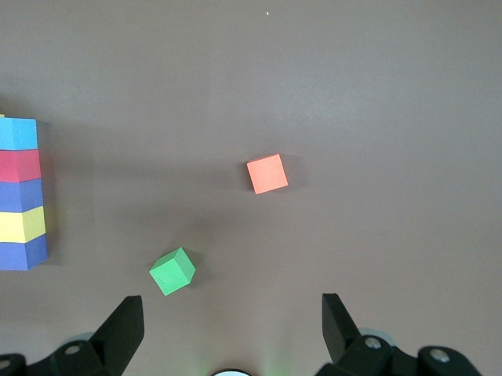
If the red block at [20, 166] were nudged slightly to the right from the camera's view, would the red block at [20, 166] and the green cube at [173, 270] end up further apart or closer together? Answer: Closer together.
If the photo is rotated 180 degrees, on which side of the green cube at [173, 270] does the blue block at [18, 132] appear, left or right? Answer: Right.
Suppose something hits the orange cube at [267, 174] on the side next to the blue block at [18, 132]. Does the orange cube at [267, 174] move right or left in the image? Answer: Right.
If my eyes are on the orange cube at [267, 174] and I'm where the camera is, should I glance right or left to spot the red block at [20, 166]? Answer: Left.
